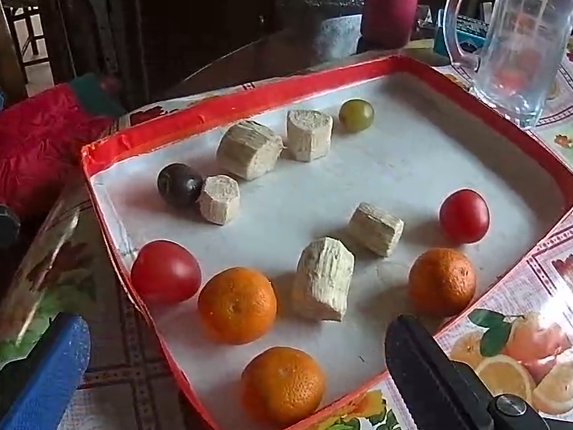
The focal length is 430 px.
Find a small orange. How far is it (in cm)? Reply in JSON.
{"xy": [441, 276], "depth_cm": 18.9}
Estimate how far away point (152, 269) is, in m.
0.198
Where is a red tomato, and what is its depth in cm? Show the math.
Location: (163, 273)
Opposite edges: (130, 271), (200, 271)
Size in pixels = 200 - 130 = 70 px
Actual size: about 3.3 cm
Distance from the camera = focal length * actual size / size in pixels = 430 * 3.3 / 70 = 20.3 cm
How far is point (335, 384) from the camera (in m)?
0.180
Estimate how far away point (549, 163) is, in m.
0.262
